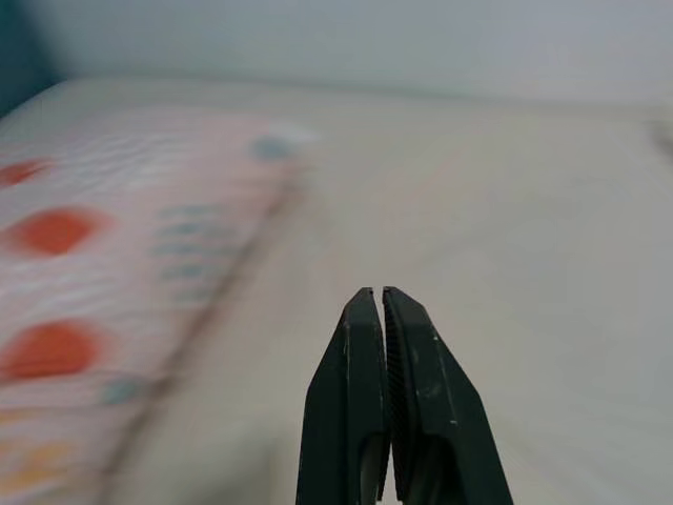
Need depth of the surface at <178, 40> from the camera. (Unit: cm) Around 82.8 centimetres
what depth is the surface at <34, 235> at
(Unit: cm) Around 31.3 centimetres
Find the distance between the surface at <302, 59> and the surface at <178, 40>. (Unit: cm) Around 24.7 centimetres
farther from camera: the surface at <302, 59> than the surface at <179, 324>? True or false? True
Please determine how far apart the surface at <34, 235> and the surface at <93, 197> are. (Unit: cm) Around 5.6 centimetres
